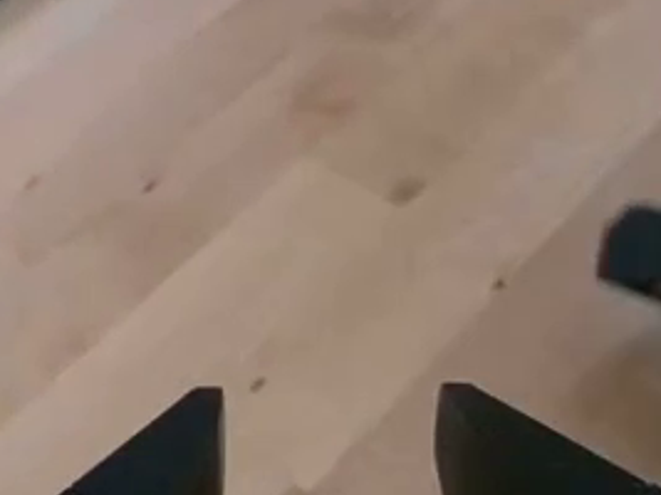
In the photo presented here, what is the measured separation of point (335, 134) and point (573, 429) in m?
0.14

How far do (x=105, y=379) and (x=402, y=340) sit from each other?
0.321 ft

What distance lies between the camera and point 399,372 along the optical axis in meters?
0.25

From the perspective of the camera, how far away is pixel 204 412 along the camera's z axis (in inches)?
3.68

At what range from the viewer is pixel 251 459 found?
0.771 ft

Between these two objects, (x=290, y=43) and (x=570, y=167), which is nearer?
(x=570, y=167)

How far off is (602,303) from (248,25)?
0.651ft

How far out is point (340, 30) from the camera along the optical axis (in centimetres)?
35.1

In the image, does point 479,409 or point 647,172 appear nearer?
point 479,409

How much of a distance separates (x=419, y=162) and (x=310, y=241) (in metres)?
0.05

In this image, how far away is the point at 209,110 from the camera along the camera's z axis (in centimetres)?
33.1

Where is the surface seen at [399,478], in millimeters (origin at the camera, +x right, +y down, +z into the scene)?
(19, 66, 227)

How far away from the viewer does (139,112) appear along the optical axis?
0.34m

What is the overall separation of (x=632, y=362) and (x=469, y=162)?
9.3 cm

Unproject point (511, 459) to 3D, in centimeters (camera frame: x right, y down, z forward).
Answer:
(1.8, 2.2, 8.2)

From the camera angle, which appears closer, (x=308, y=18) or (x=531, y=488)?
(x=531, y=488)

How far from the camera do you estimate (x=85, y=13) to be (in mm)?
384

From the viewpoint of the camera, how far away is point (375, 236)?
281 mm

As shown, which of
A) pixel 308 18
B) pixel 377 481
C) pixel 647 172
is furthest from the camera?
pixel 308 18

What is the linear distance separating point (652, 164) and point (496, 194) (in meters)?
0.05

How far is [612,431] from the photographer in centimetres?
22.9

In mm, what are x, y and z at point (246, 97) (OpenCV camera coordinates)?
(-35, -61, 332)

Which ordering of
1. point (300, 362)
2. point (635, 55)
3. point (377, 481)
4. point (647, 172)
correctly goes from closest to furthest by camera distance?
point (377, 481) < point (300, 362) < point (647, 172) < point (635, 55)
